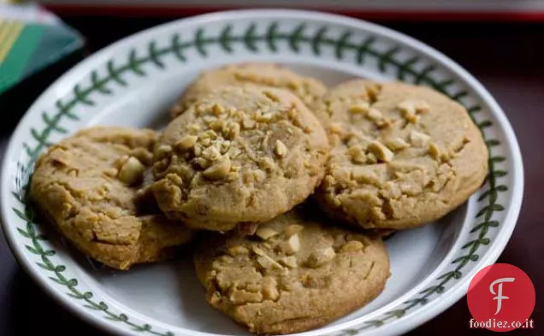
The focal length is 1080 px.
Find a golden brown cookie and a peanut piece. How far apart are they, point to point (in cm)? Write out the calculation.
Golden brown cookie: pixel (239, 158), depth ≈ 43.0 cm
Peanut piece: pixel (413, 106), depth ≈ 46.7 cm
Offset across the image ≈ 7.8 cm
Depth offset = 46.7 - 43.0 = 3.7 cm
Straight-line distance = √(offset across the image² + depth offset²) = √(7.8² + 3.7²) = 8.6 cm
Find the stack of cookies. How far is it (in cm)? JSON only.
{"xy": [267, 190], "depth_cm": 41.9}
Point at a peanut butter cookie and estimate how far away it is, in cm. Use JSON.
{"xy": [292, 274], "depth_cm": 41.9}
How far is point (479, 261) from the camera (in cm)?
42.3
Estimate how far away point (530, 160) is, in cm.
50.8
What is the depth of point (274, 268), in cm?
42.0
